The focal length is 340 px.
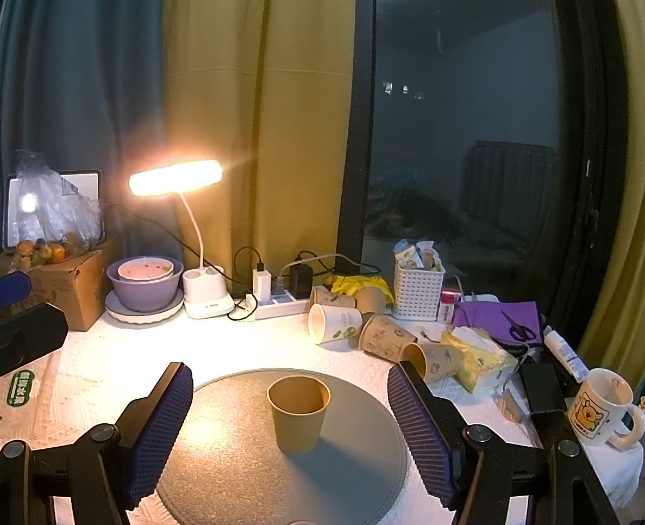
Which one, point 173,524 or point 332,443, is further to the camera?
point 332,443

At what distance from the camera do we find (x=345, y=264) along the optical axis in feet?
2.615

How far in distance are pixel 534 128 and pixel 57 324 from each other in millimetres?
1246

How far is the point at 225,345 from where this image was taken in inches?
22.64

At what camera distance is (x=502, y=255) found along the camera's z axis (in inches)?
39.42

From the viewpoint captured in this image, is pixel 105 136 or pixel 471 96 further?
pixel 471 96

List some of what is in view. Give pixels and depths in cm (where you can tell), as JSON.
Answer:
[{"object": "mug", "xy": [601, 406]}, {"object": "mat", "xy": [239, 486], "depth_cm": 29.9}, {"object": "lit desk lamp", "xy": [176, 175], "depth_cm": 49.2}]

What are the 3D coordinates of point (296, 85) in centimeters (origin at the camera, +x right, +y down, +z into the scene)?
(-4.4, -34.4, 58.4)

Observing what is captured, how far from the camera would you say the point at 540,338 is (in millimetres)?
567

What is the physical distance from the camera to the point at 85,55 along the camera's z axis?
49.6 centimetres

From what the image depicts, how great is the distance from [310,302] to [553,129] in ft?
3.500

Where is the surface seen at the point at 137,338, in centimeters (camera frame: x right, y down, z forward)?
(-34.4, 14.0, 54.5)

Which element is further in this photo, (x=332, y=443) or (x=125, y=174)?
(x=125, y=174)

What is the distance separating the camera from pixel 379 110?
73.0 centimetres

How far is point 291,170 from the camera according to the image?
2.168 feet

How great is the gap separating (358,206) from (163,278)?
1.512 ft

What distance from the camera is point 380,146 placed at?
75.9 centimetres

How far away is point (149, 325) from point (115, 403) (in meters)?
0.234
